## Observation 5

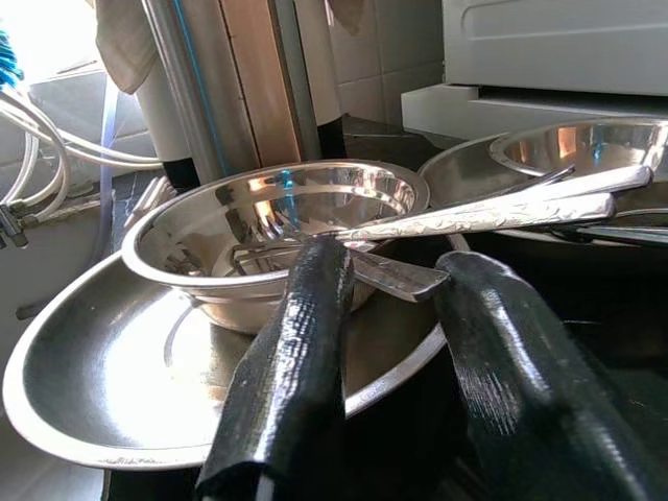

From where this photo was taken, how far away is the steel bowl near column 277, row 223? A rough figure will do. From the viewpoint of this photo, the steel bowl near column 277, row 223 is 240 millimetres away.
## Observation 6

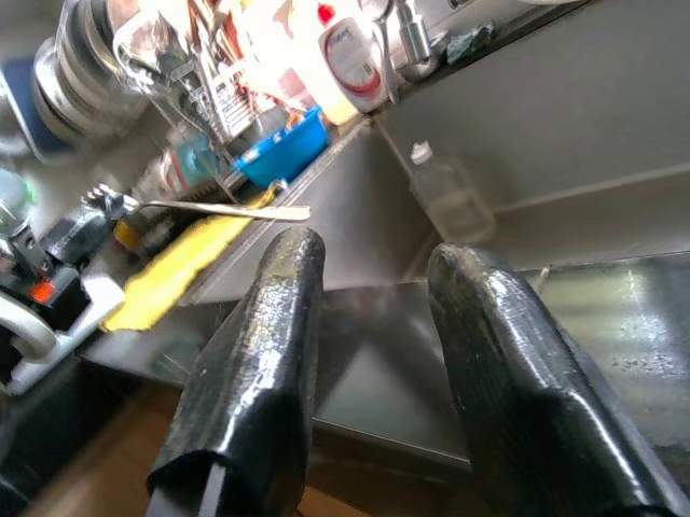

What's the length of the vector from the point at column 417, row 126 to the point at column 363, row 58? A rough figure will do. The distance from the point at column 417, row 126 to the point at column 363, row 58 is 121 millimetres.
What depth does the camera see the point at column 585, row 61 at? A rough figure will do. The camera depth at the point at column 585, row 61 is 459 millimetres.
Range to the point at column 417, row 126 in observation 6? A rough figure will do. As far as I can tell, the point at column 417, row 126 in observation 6 is 625 millimetres from the camera.
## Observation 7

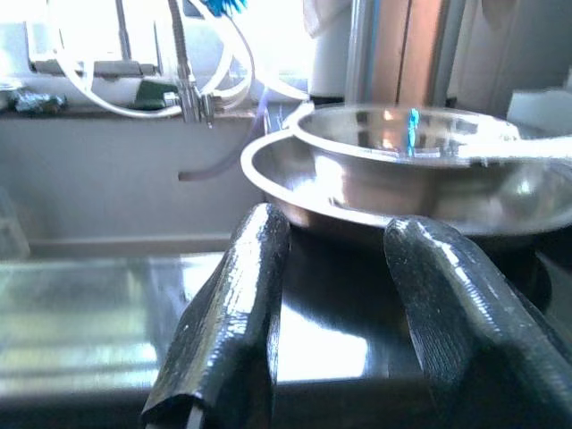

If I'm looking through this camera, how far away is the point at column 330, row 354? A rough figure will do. Measured from the camera, the point at column 330, row 354 is 122 millimetres away.
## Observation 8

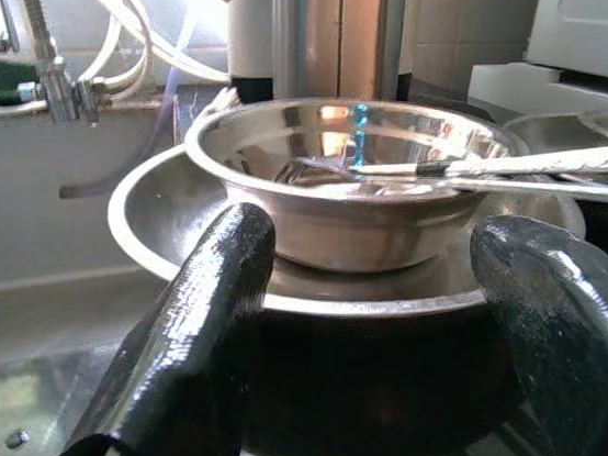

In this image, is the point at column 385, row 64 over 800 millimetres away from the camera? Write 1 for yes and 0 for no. 0
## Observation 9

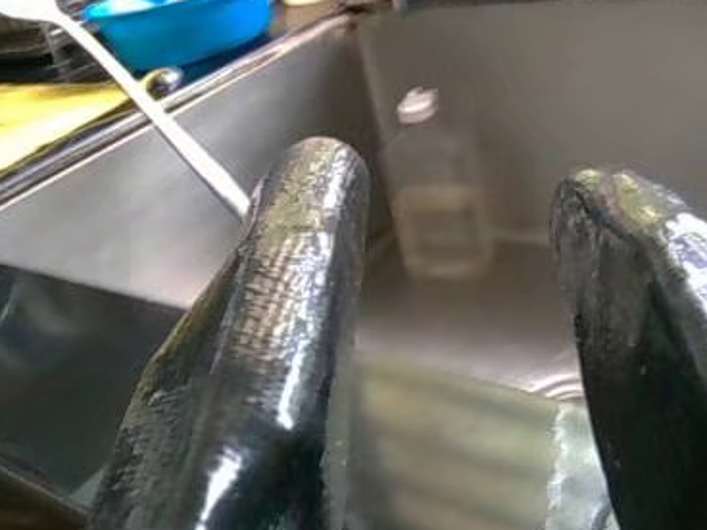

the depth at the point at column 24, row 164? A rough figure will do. Measured from the camera, the point at column 24, row 164 is 473 millimetres away.
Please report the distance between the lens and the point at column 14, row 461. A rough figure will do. The distance between the lens and the point at column 14, row 461 is 216 millimetres.
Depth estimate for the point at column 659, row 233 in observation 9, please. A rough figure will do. Seen from the camera, the point at column 659, row 233 in observation 9 lies at a depth of 72 millimetres.
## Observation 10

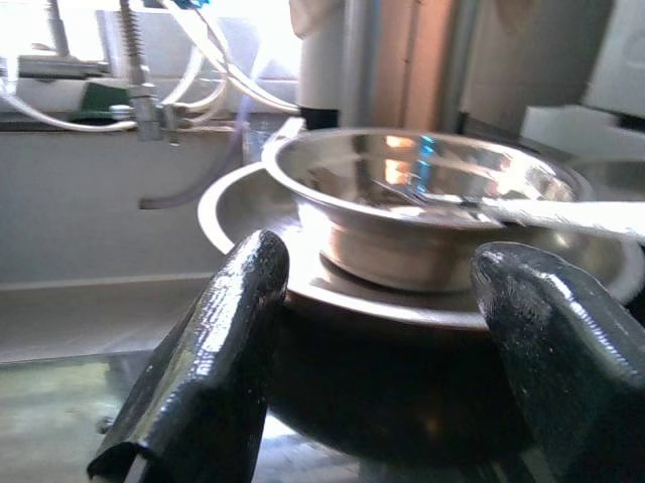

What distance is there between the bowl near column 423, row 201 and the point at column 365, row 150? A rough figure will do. Measured point to point, the bowl near column 423, row 201 and the point at column 365, row 150 are 52 millimetres apart.
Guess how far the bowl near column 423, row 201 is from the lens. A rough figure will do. The bowl near column 423, row 201 lies at roughly 201 millimetres from the camera.
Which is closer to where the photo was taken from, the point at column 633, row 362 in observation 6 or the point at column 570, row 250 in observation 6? In the comparison between the point at column 633, row 362 in observation 6 and the point at column 570, row 250 in observation 6, the closer to the camera is the point at column 633, row 362 in observation 6.
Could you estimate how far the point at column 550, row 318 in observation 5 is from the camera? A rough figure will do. Relative to the camera, the point at column 550, row 318 in observation 5 sits at a depth of 65 millimetres.
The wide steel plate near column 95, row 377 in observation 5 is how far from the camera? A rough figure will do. Measured from the camera, the wide steel plate near column 95, row 377 in observation 5 is 171 millimetres away.
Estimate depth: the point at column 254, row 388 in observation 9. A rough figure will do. Relative to the camera, the point at column 254, row 388 in observation 9 sits at a depth of 60 millimetres.
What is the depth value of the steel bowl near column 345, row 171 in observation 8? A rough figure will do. Relative to the camera, the steel bowl near column 345, row 171 in observation 8 sits at a depth of 211 millimetres.
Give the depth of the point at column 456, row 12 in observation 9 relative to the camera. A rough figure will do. The camera depth at the point at column 456, row 12 in observation 9 is 600 millimetres.
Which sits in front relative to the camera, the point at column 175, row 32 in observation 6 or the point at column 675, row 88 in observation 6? Of the point at column 175, row 32 in observation 6 and the point at column 675, row 88 in observation 6, the camera is closer to the point at column 675, row 88 in observation 6.
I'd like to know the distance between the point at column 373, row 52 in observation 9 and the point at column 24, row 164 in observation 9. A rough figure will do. The point at column 373, row 52 in observation 9 and the point at column 24, row 164 in observation 9 are 319 millimetres apart.
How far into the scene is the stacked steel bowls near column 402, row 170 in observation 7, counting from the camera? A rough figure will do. The depth of the stacked steel bowls near column 402, row 170 in observation 7 is 178 millimetres.
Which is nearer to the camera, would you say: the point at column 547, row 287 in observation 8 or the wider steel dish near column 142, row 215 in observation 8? Of the point at column 547, row 287 in observation 8 and the wider steel dish near column 142, row 215 in observation 8, nearest the camera position is the point at column 547, row 287 in observation 8.
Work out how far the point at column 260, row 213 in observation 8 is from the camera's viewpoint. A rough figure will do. The point at column 260, row 213 in observation 8 has a depth from the camera of 95 millimetres.
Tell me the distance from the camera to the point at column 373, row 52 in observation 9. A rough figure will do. From where the picture was taken, the point at column 373, row 52 in observation 9 is about 666 millimetres away.
